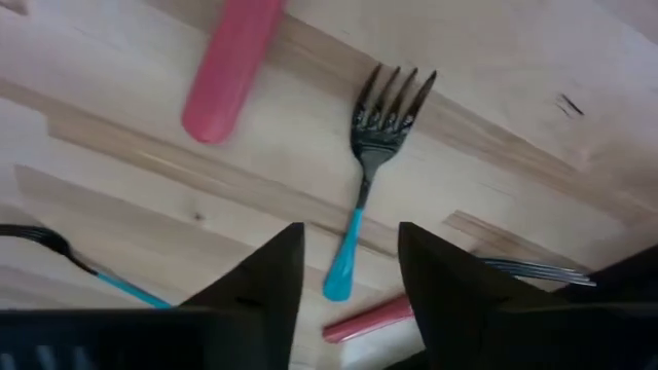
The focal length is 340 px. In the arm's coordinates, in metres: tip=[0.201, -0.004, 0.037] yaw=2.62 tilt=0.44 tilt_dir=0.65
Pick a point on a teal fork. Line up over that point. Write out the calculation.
Teal fork: pixel (367, 159)
Spot straight below the gripper: (371, 155)
Gap right in the picture ≈ -0.002 m
Gap up in the picture ≈ -0.003 m
Picture right, in the arm's axes = (cos(yaw), sin(yaw)) = (cos(2.62), sin(2.62)) = (-0.867, 0.498)
Picture up, in the arm's axes = (-sin(yaw), cos(yaw)) = (-0.498, -0.867)
Move = gap right * picture right + gap up * picture up = -0.002 * (-0.867, 0.498) + (-0.003) * (-0.498, -0.867) = (0.003, 0.002) m
Goal = tip + move = (0.201, -0.004) + (0.003, 0.002) = (0.204, -0.002) m
Length of the move = sqrt(0.003^2 + 0.002^2) = 0.004 m
Lined up before moving (within 0.02 m)? 0.004 < 0.02, so yes
